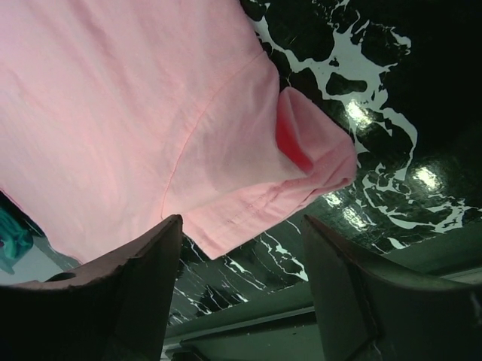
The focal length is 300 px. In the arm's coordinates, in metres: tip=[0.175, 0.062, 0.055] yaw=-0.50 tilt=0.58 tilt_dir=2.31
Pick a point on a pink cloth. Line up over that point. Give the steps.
Pink cloth: at (144, 113)
Going straight down, the gripper lands at: (275, 181)
Error right in the image ≈ -0.103 m
Error up in the image ≈ 0.018 m
Image right, in the arm's axes = (cos(yaw), sin(yaw)) = (cos(-0.50), sin(-0.50)) = (0.878, -0.479)
Image up, in the arm's axes = (-sin(yaw), cos(yaw)) = (0.479, 0.878)
Move = error right × image right + error up × image up = -0.103 × (0.878, -0.479) + 0.018 × (0.479, 0.878) = (-0.082, 0.065) m
Goal = tip + move = (0.175, 0.062) + (-0.082, 0.065) = (0.093, 0.127) m
Distance to move = √((-0.082)² + 0.065²) = 0.105 m
Lined up to begin with (within 0.02 m)? 0.105 ≥ 0.02, so no
